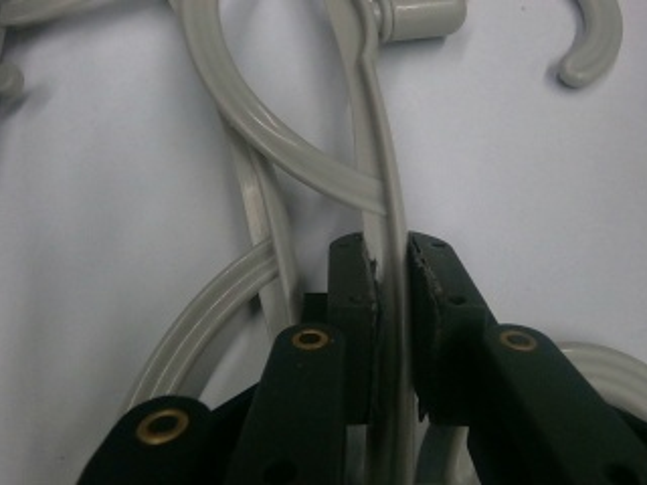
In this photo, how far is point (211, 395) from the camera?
89 millimetres

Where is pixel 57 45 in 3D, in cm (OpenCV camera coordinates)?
(-7.5, -5.6, 12.6)

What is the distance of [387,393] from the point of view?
3.33 inches

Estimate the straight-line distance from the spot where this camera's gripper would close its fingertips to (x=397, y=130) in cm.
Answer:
3.6

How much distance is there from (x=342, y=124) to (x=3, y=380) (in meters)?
0.095

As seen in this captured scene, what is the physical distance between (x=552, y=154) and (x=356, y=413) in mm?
79

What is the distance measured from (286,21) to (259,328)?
0.096m

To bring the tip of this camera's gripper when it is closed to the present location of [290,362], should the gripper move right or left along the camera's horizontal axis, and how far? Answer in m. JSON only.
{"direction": "left", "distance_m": 0.021}

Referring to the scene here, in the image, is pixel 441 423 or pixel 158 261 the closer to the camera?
pixel 441 423

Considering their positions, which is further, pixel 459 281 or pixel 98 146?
pixel 98 146

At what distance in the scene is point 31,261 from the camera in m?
0.102

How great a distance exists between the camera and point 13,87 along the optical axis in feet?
0.374

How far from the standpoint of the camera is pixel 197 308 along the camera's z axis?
91 millimetres

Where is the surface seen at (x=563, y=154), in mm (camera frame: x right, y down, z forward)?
(60, -22, 107)

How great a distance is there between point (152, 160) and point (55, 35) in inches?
2.22

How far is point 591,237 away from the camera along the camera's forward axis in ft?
0.316

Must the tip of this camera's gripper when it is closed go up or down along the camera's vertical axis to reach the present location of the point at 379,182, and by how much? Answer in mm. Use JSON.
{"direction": "up", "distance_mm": 19}

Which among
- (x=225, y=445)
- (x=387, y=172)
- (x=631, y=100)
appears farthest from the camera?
(x=631, y=100)

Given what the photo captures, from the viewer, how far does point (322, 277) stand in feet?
0.313

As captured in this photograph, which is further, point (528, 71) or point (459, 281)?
point (528, 71)

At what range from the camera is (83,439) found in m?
0.089

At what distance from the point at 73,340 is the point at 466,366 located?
8.1 cm

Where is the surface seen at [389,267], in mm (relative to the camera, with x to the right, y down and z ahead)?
(14, 5, 91)

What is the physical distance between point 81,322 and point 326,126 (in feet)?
0.238

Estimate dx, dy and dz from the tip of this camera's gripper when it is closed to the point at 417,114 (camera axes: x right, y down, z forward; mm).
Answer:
(9, -41, 4)

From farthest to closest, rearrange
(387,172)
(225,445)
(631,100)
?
(631,100), (387,172), (225,445)

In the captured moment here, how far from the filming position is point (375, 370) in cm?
7.9
